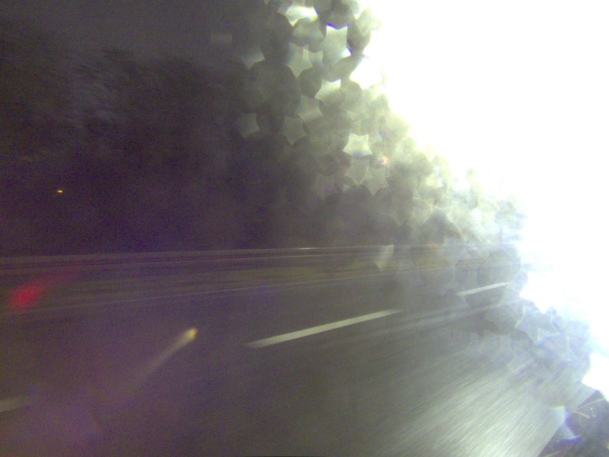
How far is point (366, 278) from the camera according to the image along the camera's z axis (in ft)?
36.8

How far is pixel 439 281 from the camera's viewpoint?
11.0m

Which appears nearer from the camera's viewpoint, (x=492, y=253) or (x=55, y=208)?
(x=55, y=208)

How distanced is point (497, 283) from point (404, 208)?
21.2 meters

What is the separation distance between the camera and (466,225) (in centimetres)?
3167

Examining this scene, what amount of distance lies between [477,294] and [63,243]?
44.0ft

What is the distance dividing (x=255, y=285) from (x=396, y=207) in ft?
80.7

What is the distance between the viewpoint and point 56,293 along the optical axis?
6.85 m

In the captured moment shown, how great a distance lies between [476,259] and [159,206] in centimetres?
1392

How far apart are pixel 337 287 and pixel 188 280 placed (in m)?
3.74

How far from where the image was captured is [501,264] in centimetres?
1657

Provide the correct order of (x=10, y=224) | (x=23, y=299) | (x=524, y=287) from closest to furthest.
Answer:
(x=23, y=299) < (x=524, y=287) < (x=10, y=224)

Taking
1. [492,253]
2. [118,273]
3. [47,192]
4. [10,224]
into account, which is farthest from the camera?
[492,253]

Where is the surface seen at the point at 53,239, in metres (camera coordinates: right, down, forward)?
(-9.18, 0.38, 13.34)

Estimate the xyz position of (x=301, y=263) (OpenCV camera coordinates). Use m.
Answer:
(-0.12, 1.14, 12.68)

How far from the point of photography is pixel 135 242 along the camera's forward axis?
15115 mm

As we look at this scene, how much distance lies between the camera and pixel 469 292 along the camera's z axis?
8.92m

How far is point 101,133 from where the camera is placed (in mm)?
16031

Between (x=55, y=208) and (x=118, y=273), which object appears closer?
(x=118, y=273)

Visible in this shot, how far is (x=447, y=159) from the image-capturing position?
50.0 metres

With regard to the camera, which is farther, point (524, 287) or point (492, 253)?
point (492, 253)

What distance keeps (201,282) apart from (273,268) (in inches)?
131

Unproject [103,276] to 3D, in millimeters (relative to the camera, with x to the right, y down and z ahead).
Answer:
(-4956, 1146, 9066)
